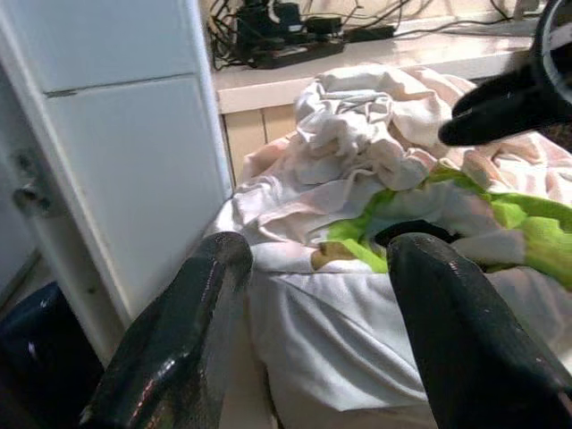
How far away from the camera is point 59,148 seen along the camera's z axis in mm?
299

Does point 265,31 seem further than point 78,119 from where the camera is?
Yes

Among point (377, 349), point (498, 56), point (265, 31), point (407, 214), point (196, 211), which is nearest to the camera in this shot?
point (377, 349)

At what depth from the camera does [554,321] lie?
0.211 metres

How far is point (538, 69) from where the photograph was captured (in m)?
0.188

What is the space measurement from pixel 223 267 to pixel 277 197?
0.829 feet

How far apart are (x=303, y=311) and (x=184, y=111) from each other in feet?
0.651

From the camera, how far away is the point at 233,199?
1.080 ft

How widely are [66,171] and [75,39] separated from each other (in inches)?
4.19

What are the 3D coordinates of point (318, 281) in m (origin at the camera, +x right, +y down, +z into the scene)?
(0.020, 0.043, 0.242)

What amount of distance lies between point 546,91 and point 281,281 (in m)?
0.191

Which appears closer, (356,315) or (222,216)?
(356,315)

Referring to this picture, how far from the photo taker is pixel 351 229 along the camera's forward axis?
28.5cm

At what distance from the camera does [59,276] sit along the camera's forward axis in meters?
0.359

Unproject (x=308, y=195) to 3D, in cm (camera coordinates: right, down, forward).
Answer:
(1.7, -1.9, 30.6)

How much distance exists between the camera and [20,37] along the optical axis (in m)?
0.256

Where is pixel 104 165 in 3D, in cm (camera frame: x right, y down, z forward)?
(-16.4, -4.6, 31.8)

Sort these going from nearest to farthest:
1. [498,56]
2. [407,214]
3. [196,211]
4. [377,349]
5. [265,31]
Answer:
[377,349]
[407,214]
[196,211]
[498,56]
[265,31]

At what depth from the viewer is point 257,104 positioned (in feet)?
1.886

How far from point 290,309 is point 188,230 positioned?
0.558ft

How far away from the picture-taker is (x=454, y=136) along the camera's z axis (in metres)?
0.237
